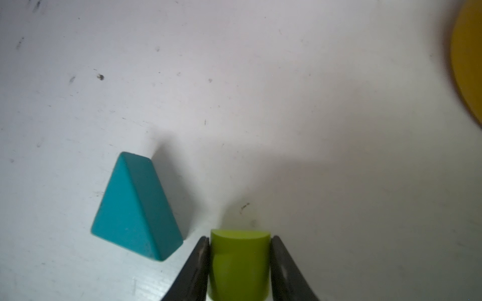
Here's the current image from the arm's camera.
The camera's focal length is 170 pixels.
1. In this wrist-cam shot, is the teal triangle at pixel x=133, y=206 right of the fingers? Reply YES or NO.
NO
